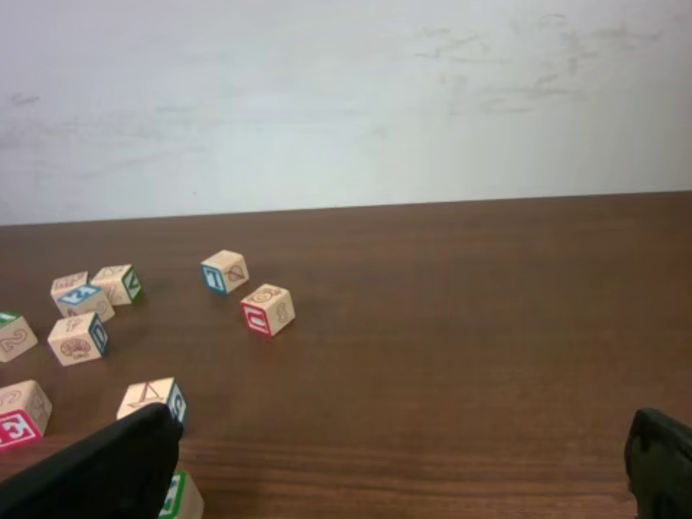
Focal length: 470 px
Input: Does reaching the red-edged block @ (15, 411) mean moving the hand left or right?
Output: left
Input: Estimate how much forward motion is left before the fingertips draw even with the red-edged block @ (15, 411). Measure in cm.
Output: 16.5
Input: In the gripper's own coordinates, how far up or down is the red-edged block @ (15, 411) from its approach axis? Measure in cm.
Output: 15.1 down
